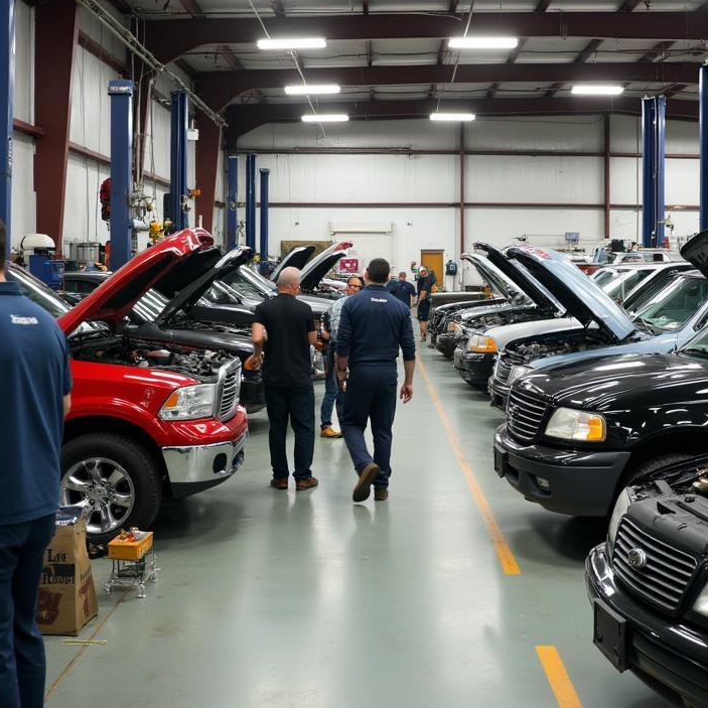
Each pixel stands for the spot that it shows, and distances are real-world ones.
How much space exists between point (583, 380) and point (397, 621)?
185 centimetres

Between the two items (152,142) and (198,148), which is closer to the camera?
(152,142)

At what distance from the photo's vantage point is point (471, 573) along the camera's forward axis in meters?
5.25

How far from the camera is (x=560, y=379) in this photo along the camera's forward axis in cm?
553

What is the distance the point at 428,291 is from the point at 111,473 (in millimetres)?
19123

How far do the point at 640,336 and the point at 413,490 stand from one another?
217cm

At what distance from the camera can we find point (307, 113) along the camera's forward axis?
97.9ft

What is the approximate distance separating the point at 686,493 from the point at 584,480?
1.57 m

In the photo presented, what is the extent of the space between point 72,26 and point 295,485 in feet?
38.2

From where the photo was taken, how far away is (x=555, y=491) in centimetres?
513

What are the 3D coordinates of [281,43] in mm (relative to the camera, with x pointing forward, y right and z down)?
(19725, -1560, -6703)

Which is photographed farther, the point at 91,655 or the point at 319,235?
the point at 319,235

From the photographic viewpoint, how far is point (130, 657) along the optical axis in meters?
4.17

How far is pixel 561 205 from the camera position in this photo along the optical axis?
31042 mm

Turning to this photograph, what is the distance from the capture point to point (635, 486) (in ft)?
12.1

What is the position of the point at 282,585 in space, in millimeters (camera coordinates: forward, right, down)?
(5102, -389, 1273)

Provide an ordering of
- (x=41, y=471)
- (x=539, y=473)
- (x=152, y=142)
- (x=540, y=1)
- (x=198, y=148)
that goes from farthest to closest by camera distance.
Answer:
(x=198, y=148)
(x=152, y=142)
(x=540, y=1)
(x=539, y=473)
(x=41, y=471)

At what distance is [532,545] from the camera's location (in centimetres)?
576

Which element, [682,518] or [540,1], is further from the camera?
[540,1]

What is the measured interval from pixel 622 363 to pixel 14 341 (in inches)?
156

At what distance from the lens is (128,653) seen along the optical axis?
422 centimetres

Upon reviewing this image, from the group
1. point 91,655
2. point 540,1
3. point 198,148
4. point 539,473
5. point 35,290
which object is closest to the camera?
point 91,655

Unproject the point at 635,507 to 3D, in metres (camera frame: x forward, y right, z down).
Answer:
(3.33, 1.04, 0.57)
